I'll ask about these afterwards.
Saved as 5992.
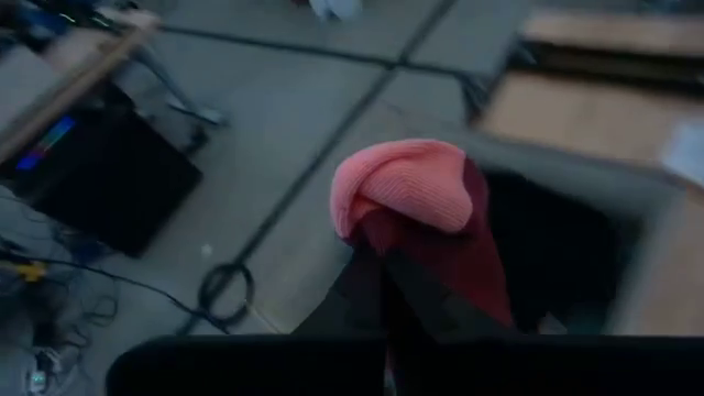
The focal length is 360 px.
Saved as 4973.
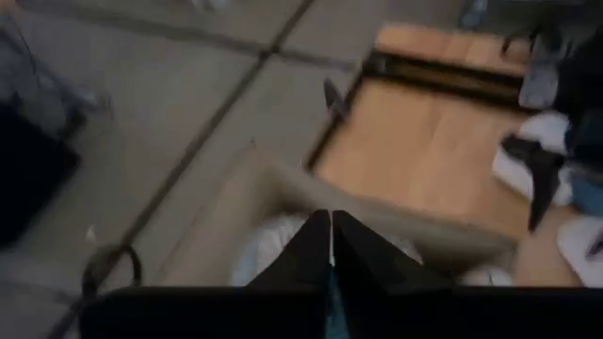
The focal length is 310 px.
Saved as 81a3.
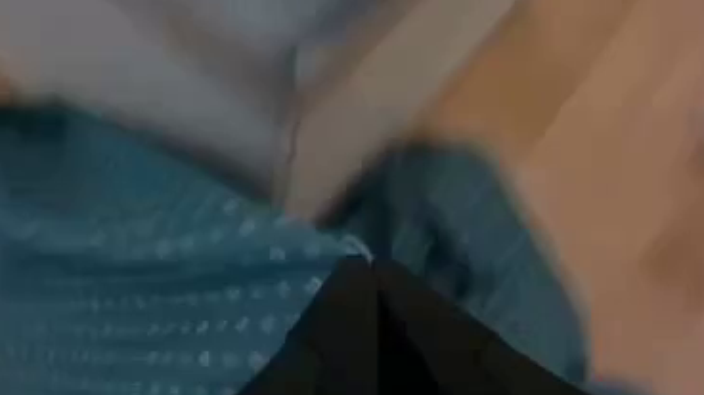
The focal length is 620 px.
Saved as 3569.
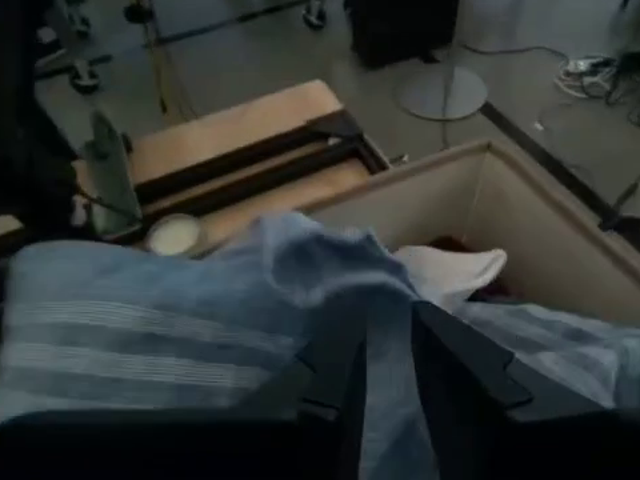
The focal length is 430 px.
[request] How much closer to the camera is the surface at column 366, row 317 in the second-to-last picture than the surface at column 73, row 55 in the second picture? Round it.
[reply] 2.5 m.
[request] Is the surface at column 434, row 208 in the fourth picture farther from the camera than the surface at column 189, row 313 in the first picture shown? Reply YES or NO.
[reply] NO.
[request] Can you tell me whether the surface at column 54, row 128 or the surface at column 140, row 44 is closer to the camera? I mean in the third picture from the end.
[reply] The surface at column 54, row 128.
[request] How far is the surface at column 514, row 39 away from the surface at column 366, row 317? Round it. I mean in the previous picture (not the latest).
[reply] 0.4 m.
